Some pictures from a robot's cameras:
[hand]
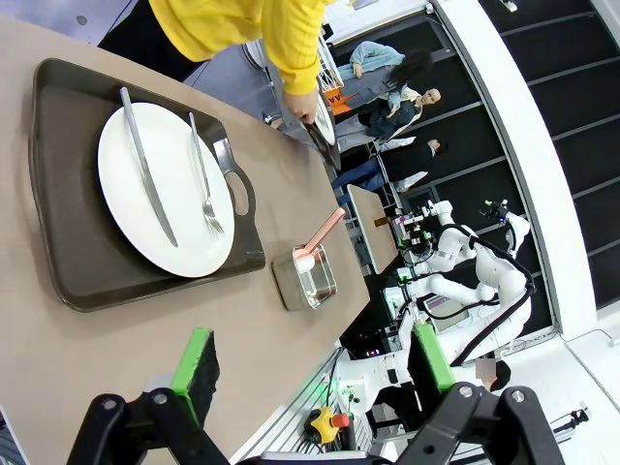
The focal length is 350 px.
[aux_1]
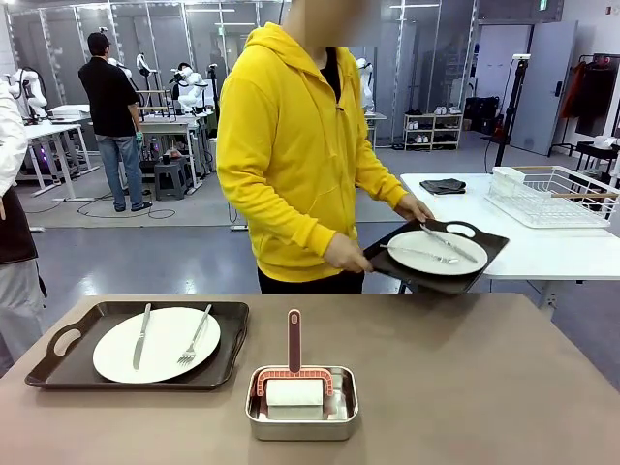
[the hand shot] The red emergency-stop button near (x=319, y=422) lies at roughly 0.83 meters from the camera.
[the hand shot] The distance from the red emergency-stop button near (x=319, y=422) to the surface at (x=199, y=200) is 0.65 meters.
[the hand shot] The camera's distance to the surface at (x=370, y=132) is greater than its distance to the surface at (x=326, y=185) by 2.16 meters.
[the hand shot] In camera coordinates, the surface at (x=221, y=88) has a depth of 2.63 meters.
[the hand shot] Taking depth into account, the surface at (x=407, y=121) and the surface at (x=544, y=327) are 3.34 meters apart.
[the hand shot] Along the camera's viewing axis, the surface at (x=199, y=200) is 0.50 meters out.
